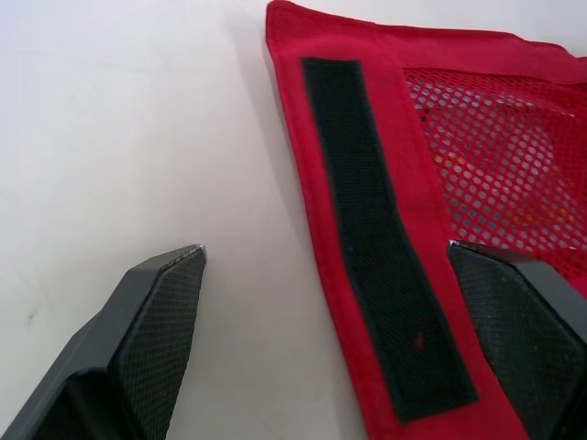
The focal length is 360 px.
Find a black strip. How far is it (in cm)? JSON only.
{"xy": [426, 378], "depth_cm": 9.4}
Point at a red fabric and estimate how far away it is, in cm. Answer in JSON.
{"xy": [526, 86], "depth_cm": 16.6}
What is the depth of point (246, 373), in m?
0.09
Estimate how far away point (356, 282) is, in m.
0.10
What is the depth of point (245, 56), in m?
0.13
